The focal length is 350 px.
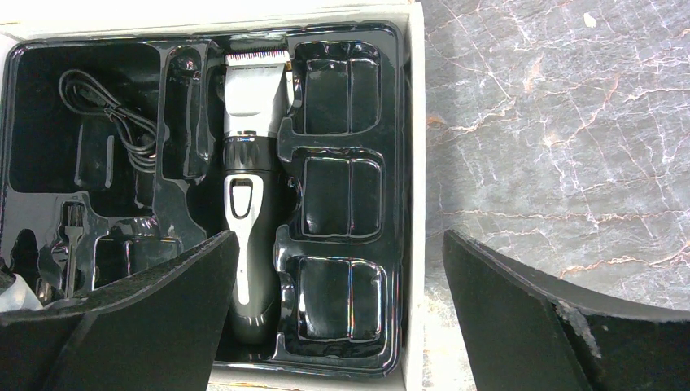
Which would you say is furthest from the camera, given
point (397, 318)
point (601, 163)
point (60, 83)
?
point (60, 83)

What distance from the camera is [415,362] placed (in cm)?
17.5

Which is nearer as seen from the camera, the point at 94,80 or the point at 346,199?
the point at 346,199

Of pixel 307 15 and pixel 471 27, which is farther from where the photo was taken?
pixel 471 27

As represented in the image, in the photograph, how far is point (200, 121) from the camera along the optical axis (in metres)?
0.211

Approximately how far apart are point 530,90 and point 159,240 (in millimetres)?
255

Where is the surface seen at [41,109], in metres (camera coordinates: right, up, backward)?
(-0.207, 0.060, -0.238)

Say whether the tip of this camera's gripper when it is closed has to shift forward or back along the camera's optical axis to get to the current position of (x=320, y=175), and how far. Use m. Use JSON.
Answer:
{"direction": "forward", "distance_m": 0.051}

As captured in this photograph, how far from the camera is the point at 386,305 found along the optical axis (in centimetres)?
18.6

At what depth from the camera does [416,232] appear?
177 millimetres

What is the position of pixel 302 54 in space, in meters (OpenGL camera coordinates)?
(-0.024, 0.084, -0.206)

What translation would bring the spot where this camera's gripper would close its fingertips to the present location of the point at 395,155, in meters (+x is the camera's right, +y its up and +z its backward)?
(0.029, 0.039, -0.036)

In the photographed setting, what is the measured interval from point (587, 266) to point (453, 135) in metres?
0.118

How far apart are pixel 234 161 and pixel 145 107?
0.103 meters

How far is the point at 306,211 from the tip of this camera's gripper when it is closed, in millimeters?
55

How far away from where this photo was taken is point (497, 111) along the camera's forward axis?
0.766 ft

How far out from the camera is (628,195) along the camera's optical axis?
22.0 cm

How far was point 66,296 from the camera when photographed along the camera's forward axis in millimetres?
212

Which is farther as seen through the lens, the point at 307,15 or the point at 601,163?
the point at 601,163

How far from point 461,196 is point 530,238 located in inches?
1.98

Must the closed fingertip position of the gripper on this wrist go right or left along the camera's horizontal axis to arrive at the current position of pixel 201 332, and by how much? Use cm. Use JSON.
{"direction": "left", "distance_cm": 4.4}

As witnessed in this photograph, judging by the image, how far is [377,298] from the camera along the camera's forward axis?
0.639ft

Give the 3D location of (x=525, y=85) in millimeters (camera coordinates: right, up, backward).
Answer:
(121, 74, -232)

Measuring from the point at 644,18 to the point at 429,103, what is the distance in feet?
0.478

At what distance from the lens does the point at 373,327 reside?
19.8 centimetres

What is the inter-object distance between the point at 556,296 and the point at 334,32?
17.6 centimetres

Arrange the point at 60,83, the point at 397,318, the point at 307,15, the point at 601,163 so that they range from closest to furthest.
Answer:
1. the point at 397,318
2. the point at 307,15
3. the point at 601,163
4. the point at 60,83
